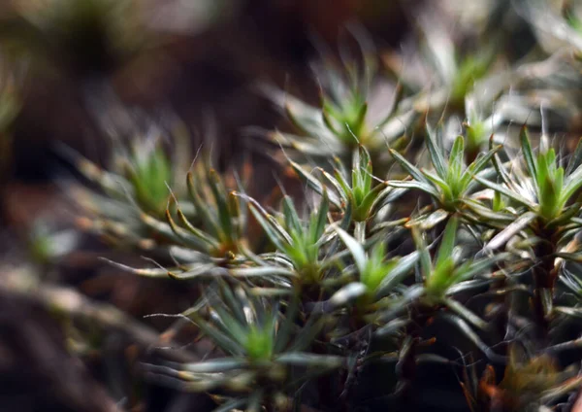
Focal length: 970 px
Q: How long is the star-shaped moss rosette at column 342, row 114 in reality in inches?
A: 0.4
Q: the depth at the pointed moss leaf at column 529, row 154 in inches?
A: 2.4
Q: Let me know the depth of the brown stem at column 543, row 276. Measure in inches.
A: 2.4
